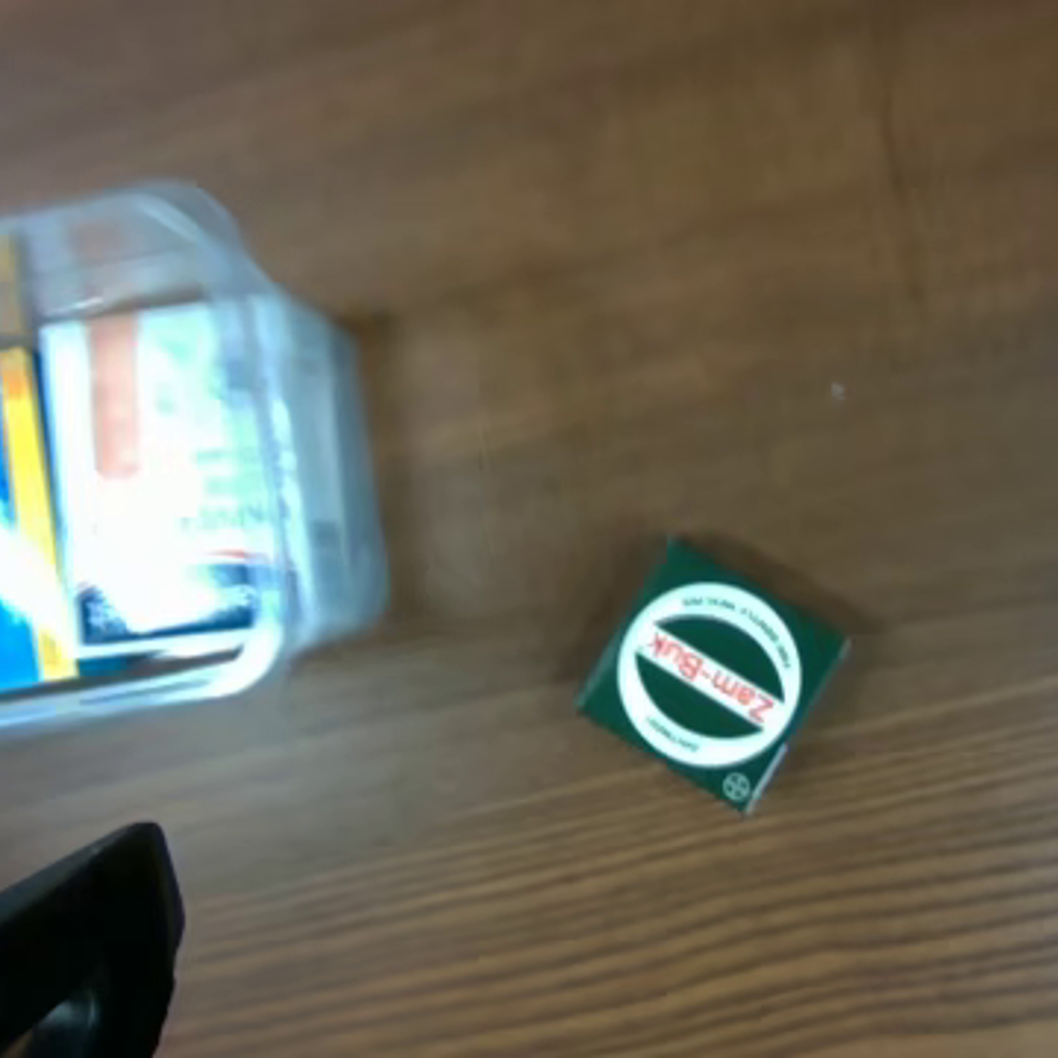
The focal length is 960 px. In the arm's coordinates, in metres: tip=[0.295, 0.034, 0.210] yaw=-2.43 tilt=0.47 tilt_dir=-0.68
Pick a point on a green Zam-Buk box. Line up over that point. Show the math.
Green Zam-Buk box: at (715, 665)
Spot straight below the gripper: (718, 661)
Offset right in the picture ≈ -0.001 m
Offset up in the picture ≈ -0.001 m
Picture right, in the arm's axes = (cos(yaw), sin(yaw)) = (cos(-2.43), sin(-2.43)) = (-0.757, -0.653)
Picture up, in the arm's axes = (-sin(yaw), cos(yaw)) = (0.653, -0.757)
Move = offset right * picture right + offset up * picture up = -0.001 * (-0.757, -0.653) + (-0.001) * (0.653, -0.757) = (0.000, 0.001) m
Target = tip + move = (0.295, 0.034) + (0.000, 0.001) = (0.295, 0.035) m
Distance to move = sqrt(0.000^2 + 0.001^2) = 0.001 m
Lined up before the move (within 0.02 m)? 0.001 < 0.02, so yes
